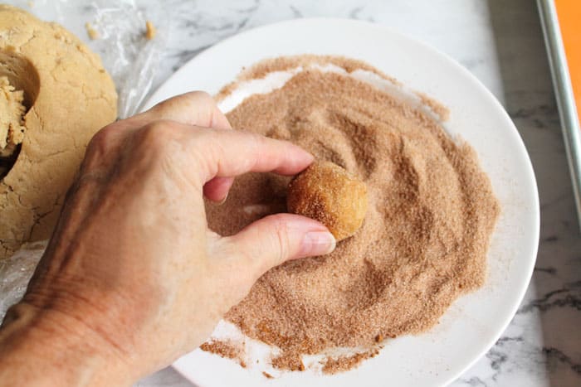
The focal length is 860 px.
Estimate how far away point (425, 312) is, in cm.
36.4
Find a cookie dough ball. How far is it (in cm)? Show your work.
Location: (329, 198)
Endpoints: (295, 177), (363, 218)
Size in the image = √((363 − 295)² + (218 − 177)²) = 79 px
Physical size ≈ 3.3 cm
Distance from the camera = focal length × physical size / size in the image = 860 × 3.3 / 79 = 35.9 cm
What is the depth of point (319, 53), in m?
0.404
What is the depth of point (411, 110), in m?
0.396
